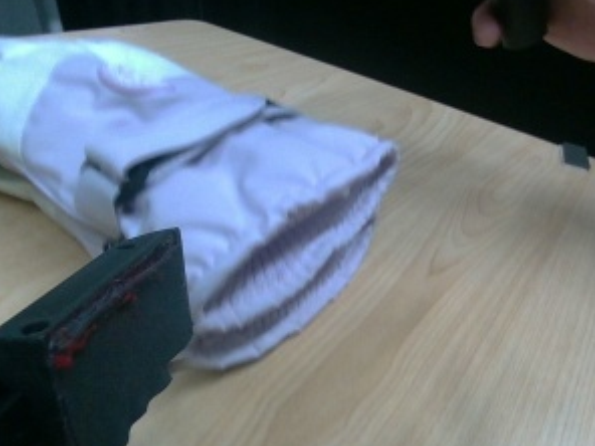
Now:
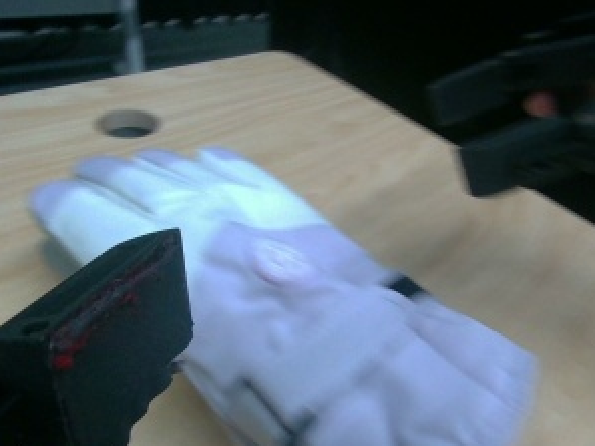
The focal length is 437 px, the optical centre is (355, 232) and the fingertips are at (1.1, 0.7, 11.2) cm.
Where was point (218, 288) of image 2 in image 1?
[65, 102]
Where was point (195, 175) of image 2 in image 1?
[59, 42]
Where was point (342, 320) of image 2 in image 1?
[193, 115]
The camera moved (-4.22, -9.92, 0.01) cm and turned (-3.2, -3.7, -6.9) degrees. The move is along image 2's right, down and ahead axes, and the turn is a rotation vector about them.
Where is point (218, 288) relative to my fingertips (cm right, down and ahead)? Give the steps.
Same point in image 1: (65, 102)
Lens distortion: small
Without the rotation = (65, 102) rotated by (3.2, 3.7, 6.9) degrees = (117, 49)
Shift in y = 49 − 288 = -239 px
Pixels from centre = 49 − 232 = -183 px
Depth = (focal length × move down − pixels from centre × move ahead) ÷ shift = (437 × (-9.92) − (-183) × 0.01) ÷ (-239) = (-4335.04 − (-1.83)) ÷ (-239) = -4333.21 ÷ (-239) = 18.1 cm
Right of the camera = (x − centre x) × depth ÷ focal length = (218 − 355) × 18.1 ÷ 437 = -5.7 cm
Down from the camera = (y − centre y) × depth ÷ focal length = (288 − 232) × 18.1 ÷ 437 = 2.3 cm
From the fingertips = (right, down, depth) − fingertips = (-5.7, 2.3, 18.1) − (1.1, 0.7, 11.2) = (-6.8, 1.6, 6.9) cm
Would the fingertips close on that exact spot? no
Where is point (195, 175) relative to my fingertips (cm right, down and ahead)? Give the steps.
Same point in image 1: (59, 42)
Lens distortion: small
Without the rotation = (59, 42) rotated by (3.2, 3.7, 6.9) degrees = (117, -12)
Shift in y = -12 − 175 = -187 px
Pixels from centre = -12 − 232 = -244 px
Depth = (focal length × move down − pixels from centre × move ahead) ÷ shift = (437 × (-9.92) − (-244) × 0.01) ÷ (-187) = (-4335.04 − (-2.44)) ÷ (-187) = -4332.6 ÷ (-187) = 23.2 cm
Right of the camera = (x − centre x) × depth ÷ focal length = (195 − 355) × 23.2 ÷ 437 = -8.5 cm
Down from the camera = (y − centre y) × depth ÷ focal length = (175 − 232) × 23.2 ÷ 437 = -3.0 cm
From the fingertips = (right, down, depth) − fingertips = (-8.5, -3.0, 23.2) − (1.1, 0.7, 11.2) = (-9.6, -3.7, 12.0) cm
Would the fingertips close on that exact spot? no
